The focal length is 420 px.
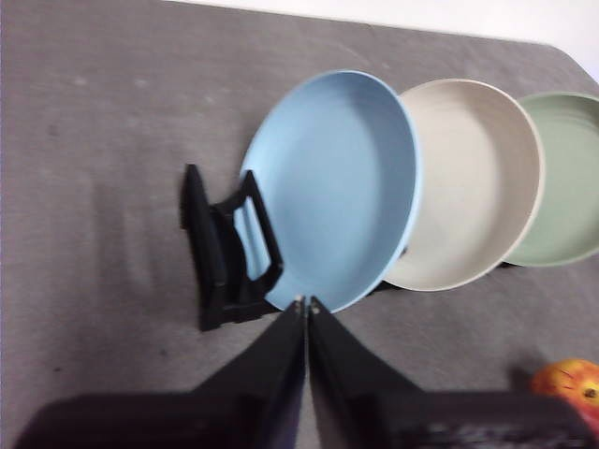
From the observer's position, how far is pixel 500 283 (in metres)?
0.493

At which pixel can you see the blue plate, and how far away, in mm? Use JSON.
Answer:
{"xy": [341, 183], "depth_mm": 365}

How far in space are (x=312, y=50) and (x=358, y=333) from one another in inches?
18.50

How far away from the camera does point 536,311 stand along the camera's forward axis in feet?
1.582

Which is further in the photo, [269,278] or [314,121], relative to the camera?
[314,121]

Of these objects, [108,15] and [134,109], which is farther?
[108,15]

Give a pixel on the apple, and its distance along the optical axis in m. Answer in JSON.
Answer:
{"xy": [570, 383], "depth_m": 0.374}

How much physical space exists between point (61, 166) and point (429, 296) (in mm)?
390

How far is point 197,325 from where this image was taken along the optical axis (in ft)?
1.180

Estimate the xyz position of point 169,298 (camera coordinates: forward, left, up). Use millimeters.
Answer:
(366, 117, -63)

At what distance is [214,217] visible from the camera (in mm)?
401

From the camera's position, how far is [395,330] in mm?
412

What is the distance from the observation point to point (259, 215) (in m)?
0.359

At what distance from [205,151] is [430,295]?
0.294 meters

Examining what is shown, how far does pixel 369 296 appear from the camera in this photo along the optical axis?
16.83 inches

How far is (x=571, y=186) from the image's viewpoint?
468mm

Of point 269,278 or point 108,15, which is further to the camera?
point 108,15

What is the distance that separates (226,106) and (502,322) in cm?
41.0

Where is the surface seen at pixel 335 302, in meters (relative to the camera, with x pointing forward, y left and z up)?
(0.330, -0.022, -0.060)
